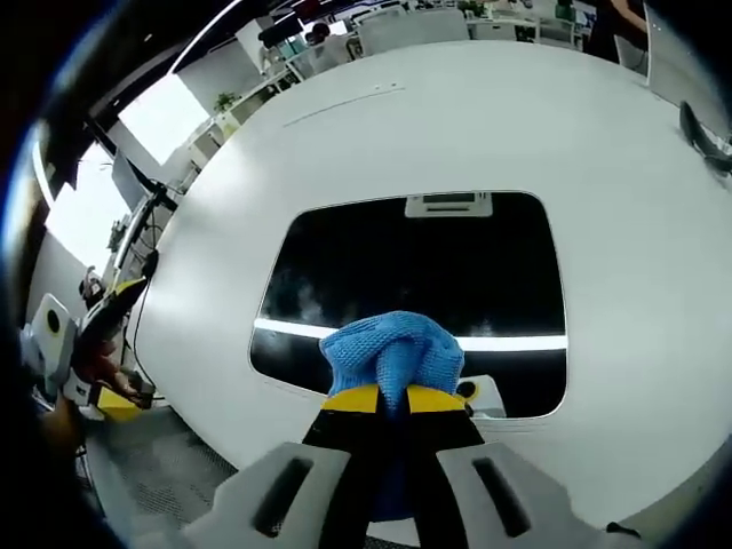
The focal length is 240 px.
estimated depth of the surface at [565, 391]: 9.5 cm
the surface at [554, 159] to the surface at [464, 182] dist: 10.7 cm
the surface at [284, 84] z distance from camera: 268.0 cm
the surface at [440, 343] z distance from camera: 10.9 cm
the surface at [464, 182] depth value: 19.0 cm
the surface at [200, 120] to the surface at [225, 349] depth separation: 260.4 cm
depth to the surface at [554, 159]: 17.1 cm
